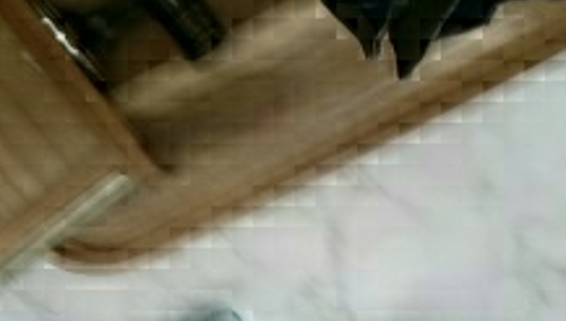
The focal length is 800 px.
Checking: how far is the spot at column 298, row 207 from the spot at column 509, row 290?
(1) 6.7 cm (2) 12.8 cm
(2)
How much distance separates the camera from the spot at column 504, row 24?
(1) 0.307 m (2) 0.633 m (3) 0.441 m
(3)
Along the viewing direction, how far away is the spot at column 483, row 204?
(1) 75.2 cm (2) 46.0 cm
(2)
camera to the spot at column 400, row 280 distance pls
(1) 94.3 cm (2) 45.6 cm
(2)
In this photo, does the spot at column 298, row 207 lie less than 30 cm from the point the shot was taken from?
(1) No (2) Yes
(1)
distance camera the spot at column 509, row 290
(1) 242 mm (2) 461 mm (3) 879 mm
(2)
